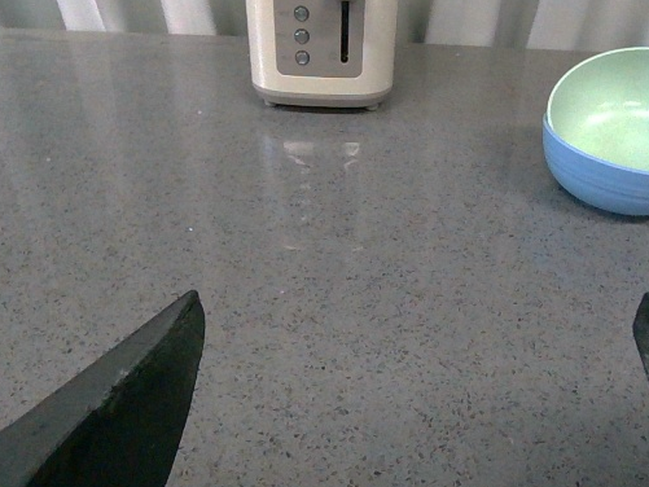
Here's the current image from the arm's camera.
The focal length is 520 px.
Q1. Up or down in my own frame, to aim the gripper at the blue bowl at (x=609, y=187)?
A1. Down

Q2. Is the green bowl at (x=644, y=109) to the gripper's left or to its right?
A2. Right

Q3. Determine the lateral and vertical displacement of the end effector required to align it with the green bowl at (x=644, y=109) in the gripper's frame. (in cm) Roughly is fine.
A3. Right 23 cm, down 8 cm

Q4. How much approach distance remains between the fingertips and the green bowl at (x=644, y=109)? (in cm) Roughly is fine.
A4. 34 cm

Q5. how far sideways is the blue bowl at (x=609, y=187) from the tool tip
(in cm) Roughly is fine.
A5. Right 16 cm

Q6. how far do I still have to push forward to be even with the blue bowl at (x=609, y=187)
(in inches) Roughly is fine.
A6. 10 in

